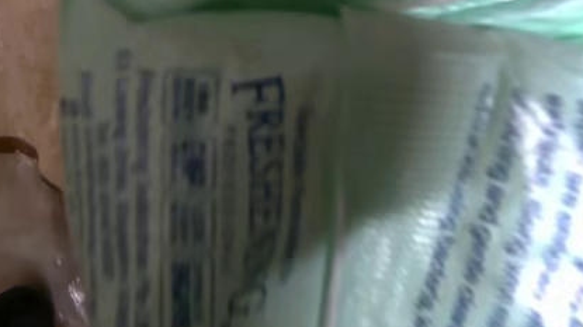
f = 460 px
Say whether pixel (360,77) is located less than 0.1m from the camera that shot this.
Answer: yes
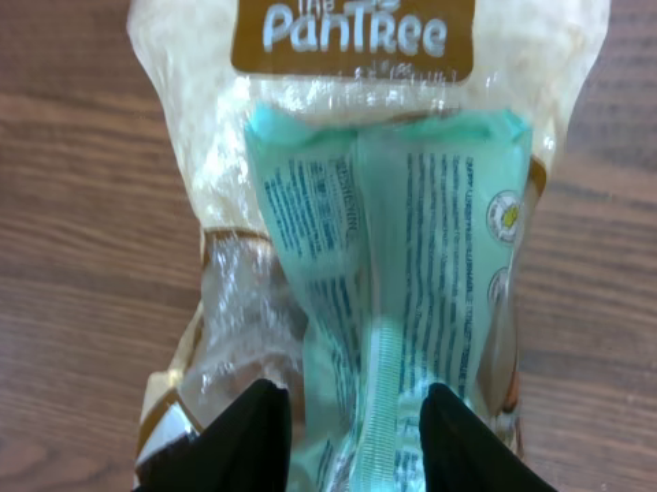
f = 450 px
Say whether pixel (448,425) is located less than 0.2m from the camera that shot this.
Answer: yes
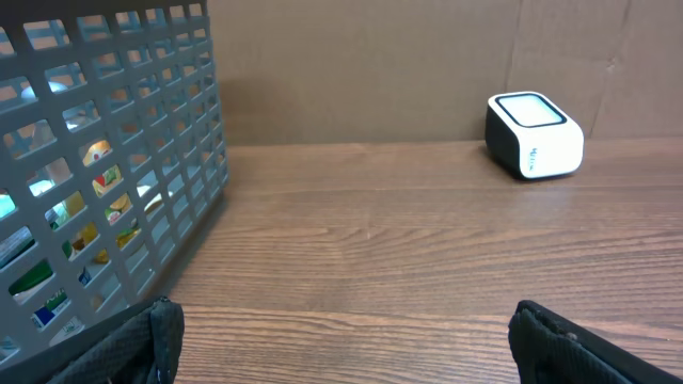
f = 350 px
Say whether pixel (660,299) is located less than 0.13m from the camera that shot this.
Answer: no
